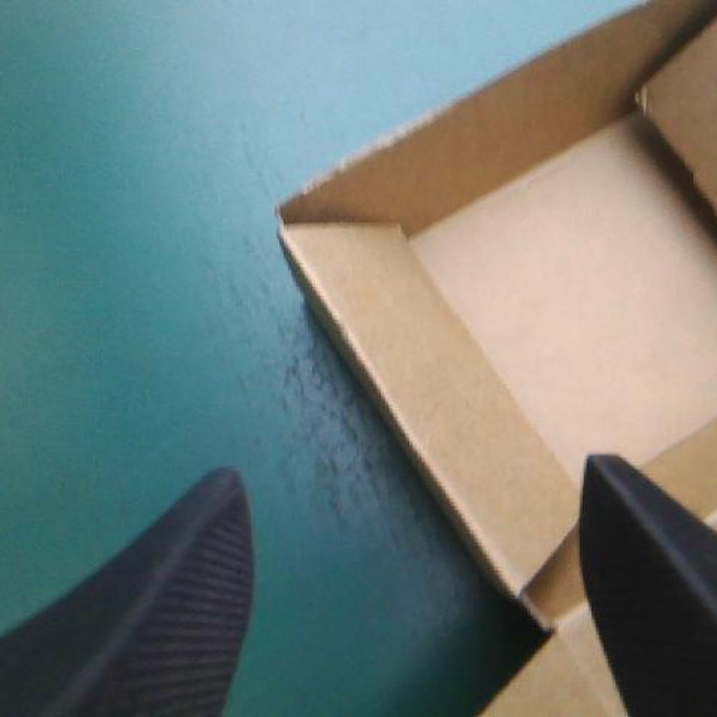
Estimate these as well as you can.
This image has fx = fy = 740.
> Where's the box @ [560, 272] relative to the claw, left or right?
Right.
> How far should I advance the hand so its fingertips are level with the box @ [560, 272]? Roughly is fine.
30 cm.
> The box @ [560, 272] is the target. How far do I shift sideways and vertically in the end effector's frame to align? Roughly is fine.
9 cm to the right and 5 cm down.
